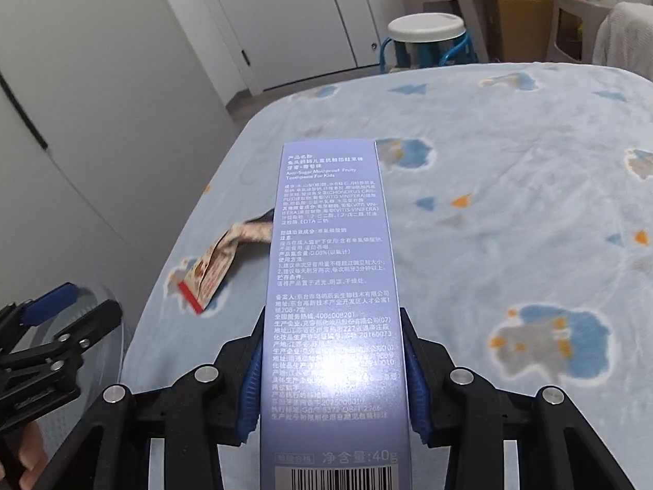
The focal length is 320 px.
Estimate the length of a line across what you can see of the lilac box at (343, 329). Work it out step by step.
True size ≈ 4.2 cm
Edges: (264, 331), (400, 329)
Size in pixels = √((400 - 264)² + (331 - 329)²) = 136 px
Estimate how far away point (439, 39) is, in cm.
79.8
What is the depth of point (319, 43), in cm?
152.3
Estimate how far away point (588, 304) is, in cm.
15.7
